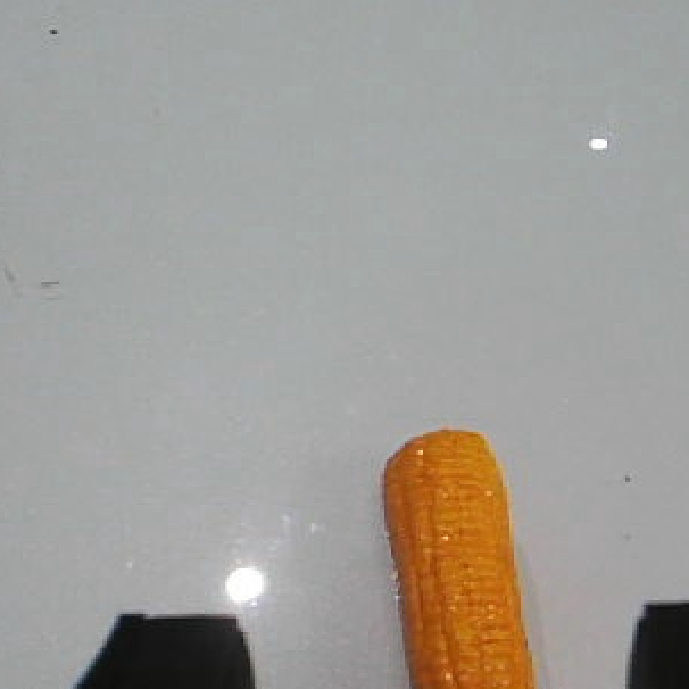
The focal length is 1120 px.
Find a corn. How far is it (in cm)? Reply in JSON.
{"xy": [446, 499], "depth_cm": 37.8}
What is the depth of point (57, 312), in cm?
50.7
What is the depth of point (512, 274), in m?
0.509
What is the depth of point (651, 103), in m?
0.588
